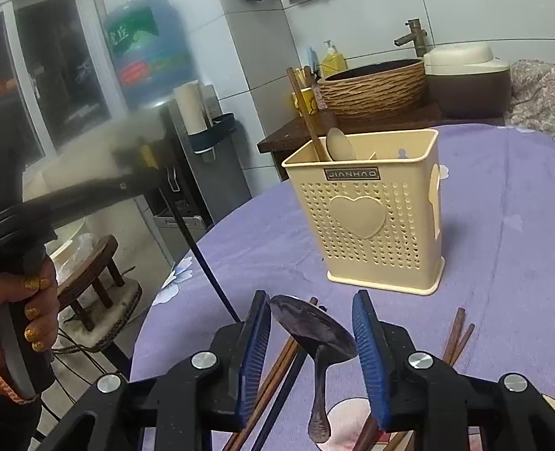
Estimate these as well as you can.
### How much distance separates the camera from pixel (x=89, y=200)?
About 18.2 cm

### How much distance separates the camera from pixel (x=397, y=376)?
About 7.2 cm

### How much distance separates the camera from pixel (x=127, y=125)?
About 106.1 cm

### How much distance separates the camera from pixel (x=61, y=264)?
About 62.6 cm

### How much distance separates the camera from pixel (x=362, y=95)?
About 84.8 cm

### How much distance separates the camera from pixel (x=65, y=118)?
About 102.8 cm

